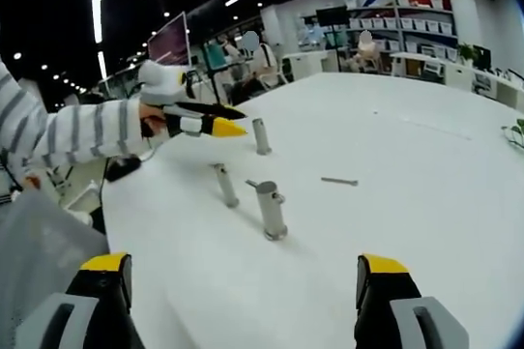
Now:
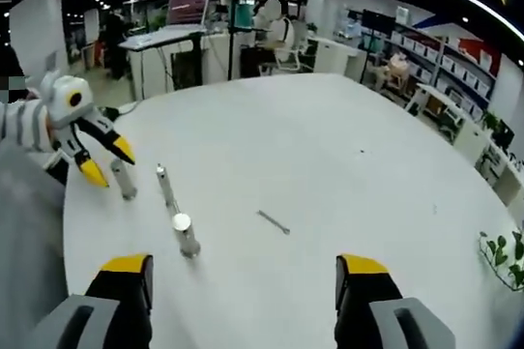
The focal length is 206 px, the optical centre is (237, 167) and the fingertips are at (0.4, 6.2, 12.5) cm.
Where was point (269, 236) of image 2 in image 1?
[341, 192]
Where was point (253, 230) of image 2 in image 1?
[326, 193]
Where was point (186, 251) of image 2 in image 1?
[271, 234]
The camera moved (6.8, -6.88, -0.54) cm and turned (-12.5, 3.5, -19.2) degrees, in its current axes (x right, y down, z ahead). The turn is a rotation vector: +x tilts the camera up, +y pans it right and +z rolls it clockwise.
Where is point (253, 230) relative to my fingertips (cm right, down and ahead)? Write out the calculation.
Same point in image 1: (326, 193)
Lens distortion: small
Corrected for the turn = (326, 193) rotated by (12.5, -3.5, 19.2) degrees = (305, 173)
Disparity in y = 173 − 230 = -57 px
Pixels from centre = 173 − 167 = 6 px
Depth = (focal length × move down − pixels from centre × move ahead) / disparity = (206 × (-6.88) − 6 × (-0.54)) / (-57) = (-1417.28 − (-3.24)) / (-57) = -1414.04 / (-57) = 24.8 cm
Right of the camera ≈ 2.0 cm
Down from the camera ≈ 7.9 cm
From the fingertips = (right, down, depth) − fingertips = (2.0, 7.9, 24.8) − (0.4, 6.2, 12.5) = (1.6, 1.7, 12.3) cm
Is that point where the fingertips would close? no
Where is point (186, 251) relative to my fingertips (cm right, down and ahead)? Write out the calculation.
Same point in image 1: (271, 234)
Lens distortion: too large to triangulate
Depth by eye ≈ 21.7 cm
Right of the camera ≈ -5.9 cm
Down from the camera ≈ 9.7 cm
From the fingertips = (right, down, depth) − fingertips = (-5.9, 9.7, 21.7) − (0.4, 6.2, 12.5) = (-6.3, 3.5, 9.2) cm
Is that point where the fingertips would close? no
